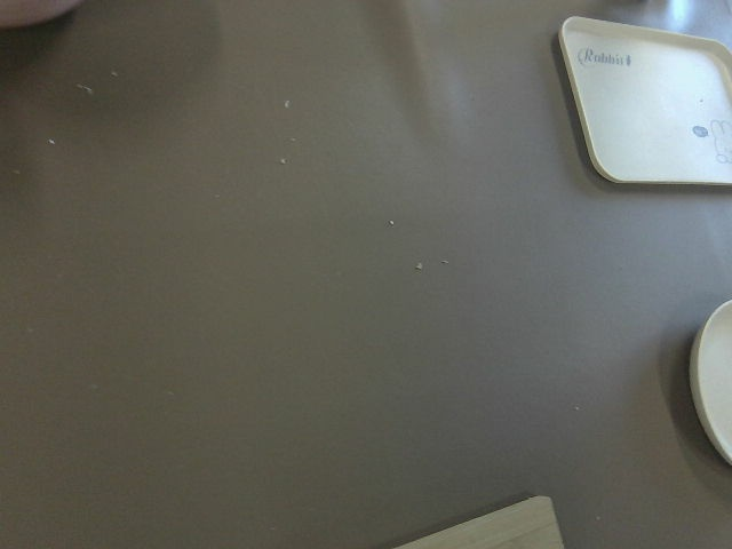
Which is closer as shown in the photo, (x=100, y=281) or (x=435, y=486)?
(x=100, y=281)

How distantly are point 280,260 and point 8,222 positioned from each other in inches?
8.08

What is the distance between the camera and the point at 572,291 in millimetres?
547

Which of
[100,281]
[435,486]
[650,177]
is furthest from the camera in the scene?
[650,177]

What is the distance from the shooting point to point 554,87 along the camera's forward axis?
0.624 m

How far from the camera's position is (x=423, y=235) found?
510mm

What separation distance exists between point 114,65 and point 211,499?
36.7 cm

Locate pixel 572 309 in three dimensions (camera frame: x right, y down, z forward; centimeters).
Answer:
(20.9, 3.2, 54.1)

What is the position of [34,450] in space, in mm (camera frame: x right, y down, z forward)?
(-226, 118, 362)

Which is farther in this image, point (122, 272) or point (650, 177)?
point (650, 177)

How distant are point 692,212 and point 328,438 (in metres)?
0.517

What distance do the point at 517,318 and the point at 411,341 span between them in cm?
11.6

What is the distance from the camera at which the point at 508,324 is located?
1.682 ft

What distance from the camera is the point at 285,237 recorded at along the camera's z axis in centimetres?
46.5

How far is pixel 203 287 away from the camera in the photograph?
0.430 meters

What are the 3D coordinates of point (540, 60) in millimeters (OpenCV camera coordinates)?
(206, -258, 629)

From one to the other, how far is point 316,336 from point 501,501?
214 mm

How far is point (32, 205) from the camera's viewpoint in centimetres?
40.5

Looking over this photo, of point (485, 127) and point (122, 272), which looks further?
point (485, 127)

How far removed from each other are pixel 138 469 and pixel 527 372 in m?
0.342

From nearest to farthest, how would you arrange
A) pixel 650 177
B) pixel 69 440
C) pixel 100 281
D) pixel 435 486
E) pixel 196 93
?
pixel 69 440 → pixel 100 281 → pixel 435 486 → pixel 196 93 → pixel 650 177

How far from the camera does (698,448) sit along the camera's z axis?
0.546 meters

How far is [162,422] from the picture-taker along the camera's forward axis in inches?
15.45
